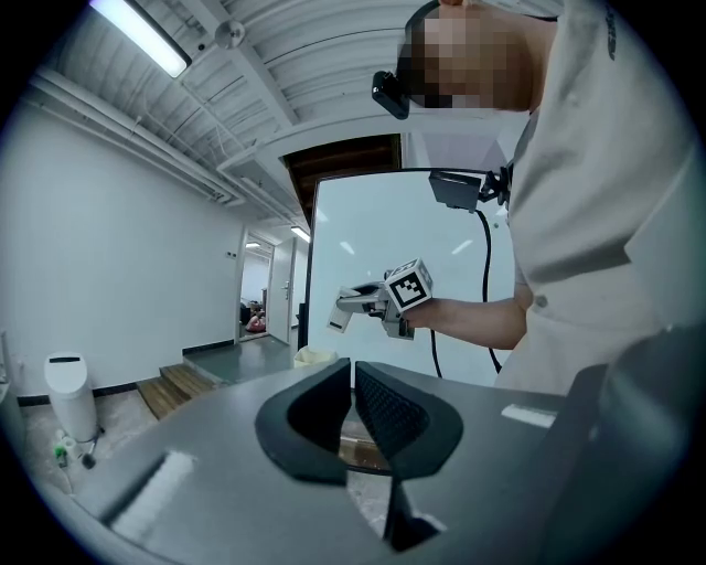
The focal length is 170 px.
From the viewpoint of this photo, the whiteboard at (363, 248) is 61.6 cm away.
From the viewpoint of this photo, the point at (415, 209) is 58.9 cm away.
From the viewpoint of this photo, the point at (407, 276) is 28.1 cm away.
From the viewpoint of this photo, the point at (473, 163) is 151.7 cm away.
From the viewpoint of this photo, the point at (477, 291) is 50.4 cm away.
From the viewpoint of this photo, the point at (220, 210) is 207.7 cm away.
